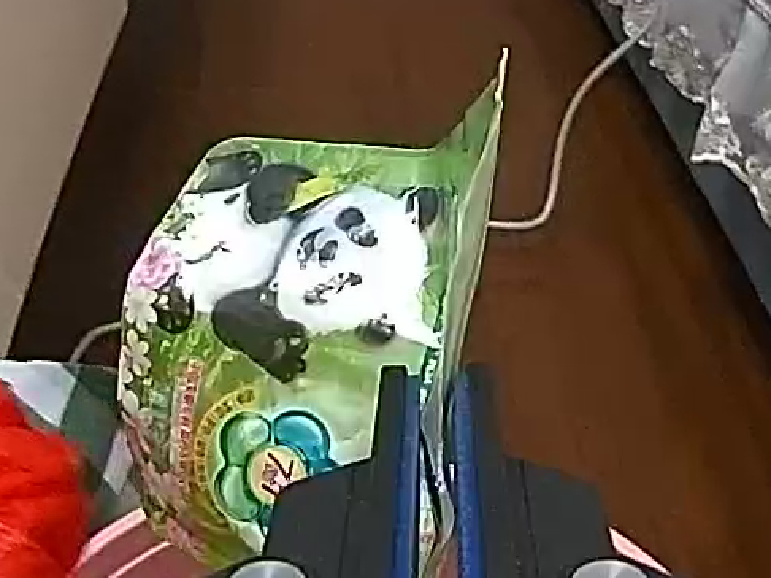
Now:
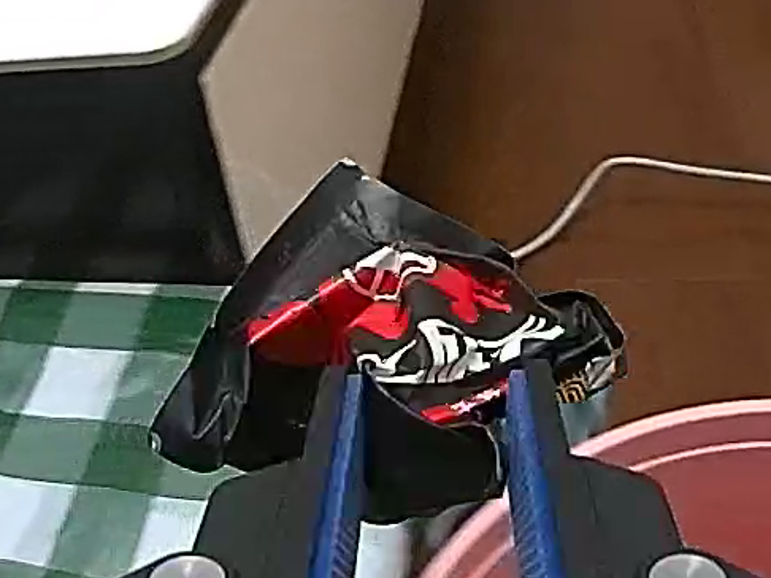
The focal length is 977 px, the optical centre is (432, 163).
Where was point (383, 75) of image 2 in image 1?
[56, 129]
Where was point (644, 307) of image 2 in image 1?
hidden
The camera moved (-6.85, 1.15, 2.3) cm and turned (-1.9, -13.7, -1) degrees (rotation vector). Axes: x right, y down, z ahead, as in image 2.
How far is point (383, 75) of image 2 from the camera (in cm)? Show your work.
Same point in image 1: (56, 129)
Lens distortion: too large to triangulate
Depth by eye: about 67.3 cm
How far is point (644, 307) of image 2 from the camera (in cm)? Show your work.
Same point in image 1: hidden, so can't triangulate
Depth by eye: about 76.0 cm
